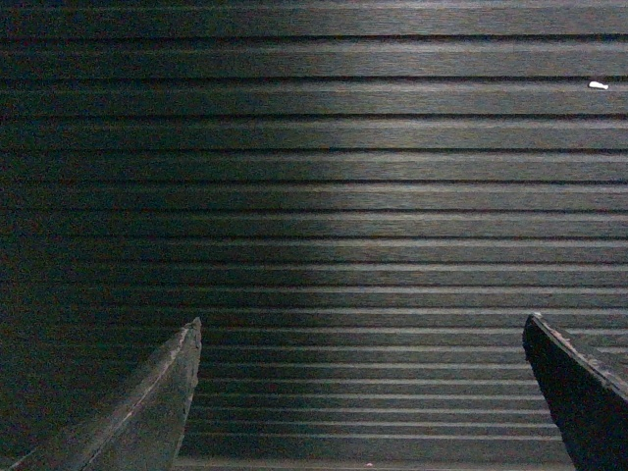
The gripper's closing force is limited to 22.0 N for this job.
Give me the depth of the slats at (x=324, y=196). Give it in centimetres. Digits only. 29.5
Identify whether the slats at (x=324, y=196) is left or right of the gripper in the image. left
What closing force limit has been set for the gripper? The closing force limit is 22.0 N.
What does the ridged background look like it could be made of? Dark metal or dark-stained wood
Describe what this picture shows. Two dark, worn gripper fingers reach in from the bottom corners over a dark surface with horizontal ridges, with a tiny white speck near the upper right.
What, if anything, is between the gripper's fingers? The gripper isn't holding anything; its fingers are open and apart.
